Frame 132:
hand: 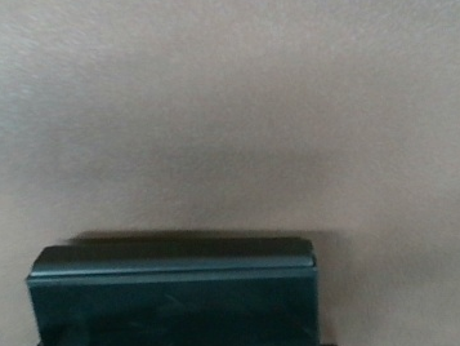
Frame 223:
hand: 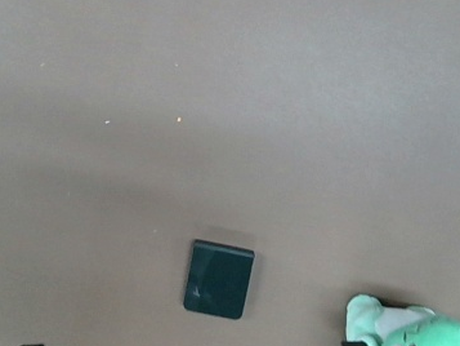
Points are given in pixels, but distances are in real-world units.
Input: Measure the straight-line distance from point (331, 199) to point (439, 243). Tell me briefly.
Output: I'd say 13.4 cm.
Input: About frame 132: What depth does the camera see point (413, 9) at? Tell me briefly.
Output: Close to 11.1 cm.
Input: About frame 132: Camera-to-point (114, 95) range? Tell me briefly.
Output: The depth is 12.6 cm.
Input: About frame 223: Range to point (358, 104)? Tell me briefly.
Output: Point (358, 104) sits about 55.7 cm away.
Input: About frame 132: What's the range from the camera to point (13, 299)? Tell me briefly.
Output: That's 14.9 cm.
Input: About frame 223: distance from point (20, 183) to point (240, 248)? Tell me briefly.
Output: I get 27.3 cm.
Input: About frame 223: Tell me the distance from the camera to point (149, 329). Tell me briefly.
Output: I'd estimate 61.0 cm.
